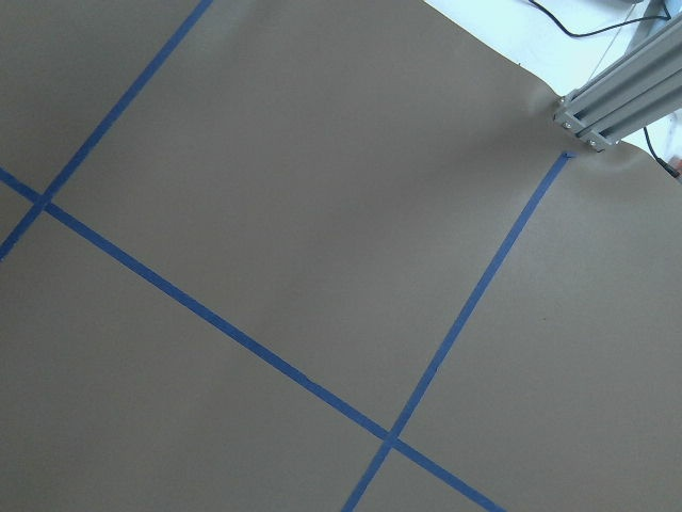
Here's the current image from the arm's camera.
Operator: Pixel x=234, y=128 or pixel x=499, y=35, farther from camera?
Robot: pixel x=499, y=35
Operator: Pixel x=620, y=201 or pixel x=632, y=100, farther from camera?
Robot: pixel x=620, y=201
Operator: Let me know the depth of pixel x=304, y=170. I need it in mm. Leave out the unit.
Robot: 498
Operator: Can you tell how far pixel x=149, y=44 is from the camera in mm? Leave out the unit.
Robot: 494
